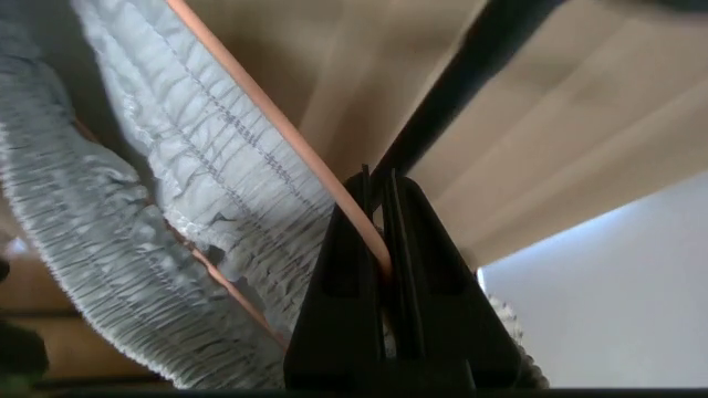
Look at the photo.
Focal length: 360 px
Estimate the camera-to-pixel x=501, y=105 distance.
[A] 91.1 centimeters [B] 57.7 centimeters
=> B
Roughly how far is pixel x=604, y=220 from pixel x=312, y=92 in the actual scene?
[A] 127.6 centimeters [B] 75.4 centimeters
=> B
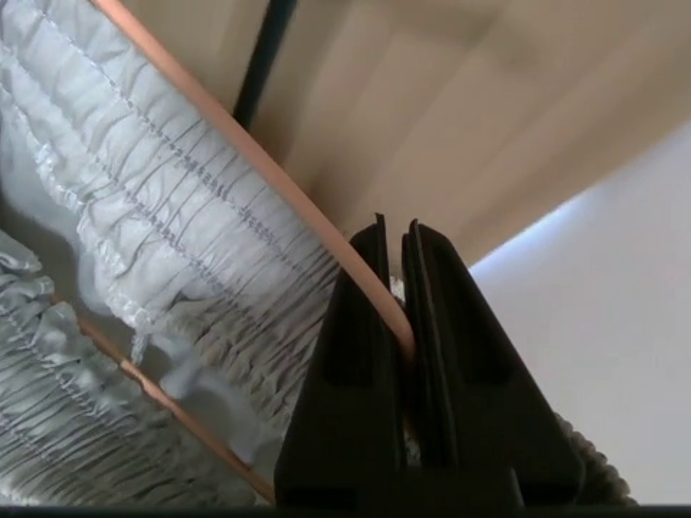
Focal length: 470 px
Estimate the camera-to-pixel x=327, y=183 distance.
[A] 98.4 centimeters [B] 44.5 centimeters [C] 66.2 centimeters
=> A
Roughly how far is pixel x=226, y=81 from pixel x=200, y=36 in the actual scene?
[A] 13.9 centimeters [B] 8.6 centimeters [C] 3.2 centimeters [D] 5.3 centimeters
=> B
